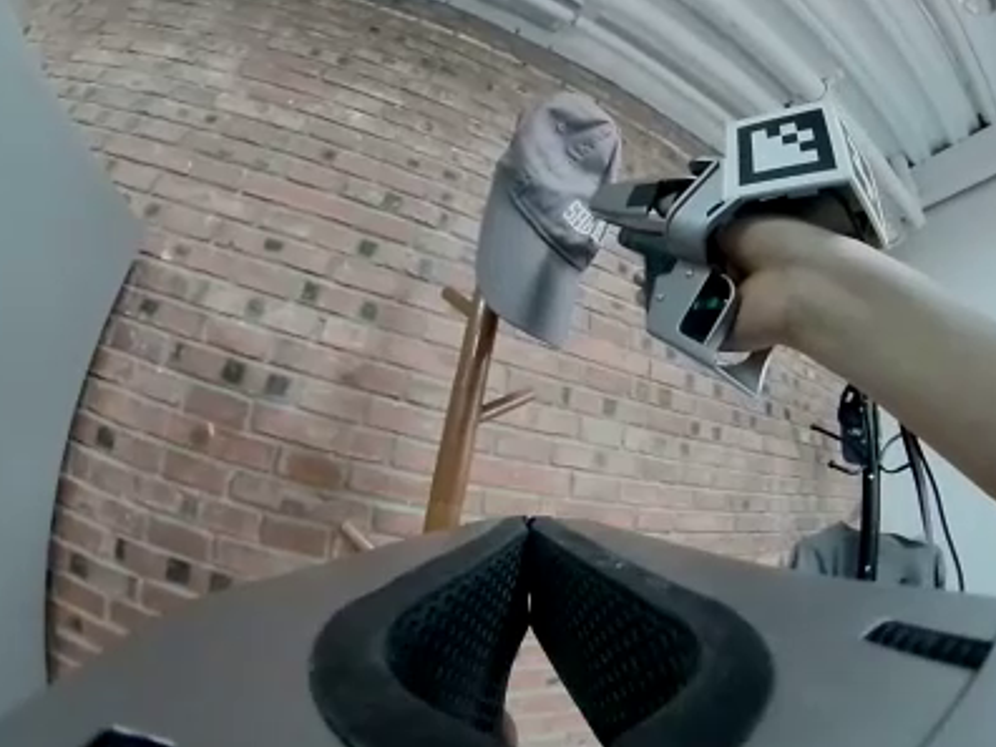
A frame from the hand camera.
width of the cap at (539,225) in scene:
4.1 in
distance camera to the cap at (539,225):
12.2 in
